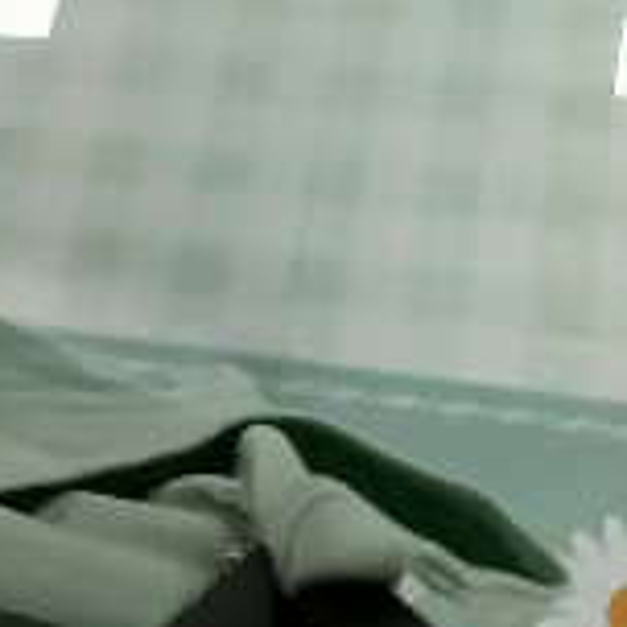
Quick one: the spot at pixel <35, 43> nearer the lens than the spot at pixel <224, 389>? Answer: No
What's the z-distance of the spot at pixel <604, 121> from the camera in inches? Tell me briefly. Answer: 26.9 inches or so.
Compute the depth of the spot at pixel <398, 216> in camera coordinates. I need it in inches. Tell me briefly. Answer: Around 26.4 inches.
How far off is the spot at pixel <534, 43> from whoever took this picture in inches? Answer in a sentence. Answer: That's 28.0 inches.
